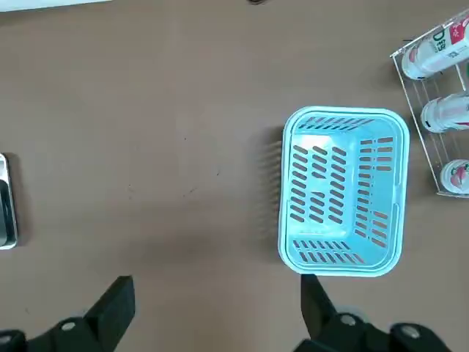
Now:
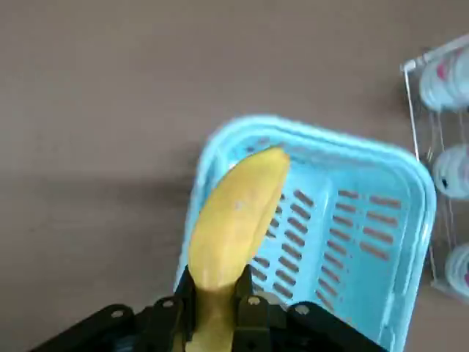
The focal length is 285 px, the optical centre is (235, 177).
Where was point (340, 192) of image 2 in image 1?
[361, 142]
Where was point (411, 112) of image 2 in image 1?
[402, 82]
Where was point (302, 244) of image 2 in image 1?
[343, 180]
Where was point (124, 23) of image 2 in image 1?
[215, 68]
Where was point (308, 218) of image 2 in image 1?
[344, 162]
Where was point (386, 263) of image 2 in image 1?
[390, 172]
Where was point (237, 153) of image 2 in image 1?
[298, 128]
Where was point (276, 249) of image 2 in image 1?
[327, 186]
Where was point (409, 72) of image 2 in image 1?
[395, 57]
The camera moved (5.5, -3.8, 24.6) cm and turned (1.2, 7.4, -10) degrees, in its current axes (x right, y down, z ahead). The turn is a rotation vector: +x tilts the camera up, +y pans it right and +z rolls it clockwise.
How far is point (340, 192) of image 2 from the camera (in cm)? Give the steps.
In image 1: (361, 142)
Lens distortion: small
Corrected for the turn = (361, 142) rotated by (-1.2, -7.4, 10) degrees = (323, 168)
Parallax in y = 168 - 192 = -24 px
Pixels from centre = 168 - 177 = -9 px
Depth = (focal length * move down - pixels from centre * move ahead) / parallax = (285 * (-3.8) - (-9) * 24.6) / (-24) = (-1083 - (-221.4)) / (-24) = -861.6 / (-24) = 35.9 cm
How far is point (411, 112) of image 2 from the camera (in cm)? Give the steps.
In image 1: (402, 82)
Lens distortion: small
Corrected for the turn = (402, 82) rotated by (-1.2, -7.4, 10) degrees = (367, 120)
Parallax in x = 367 - 411 = -44 px
Pixels from centre = 367 - 235 = 132 px
Depth = (focal length * move right - pixels from centre * move ahead) / parallax = (285 * 5.5 - 132 * 24.6) / (-44) = (1567.5 - 3247.2) / (-44) = -1679.7 / (-44) = 38.2 cm
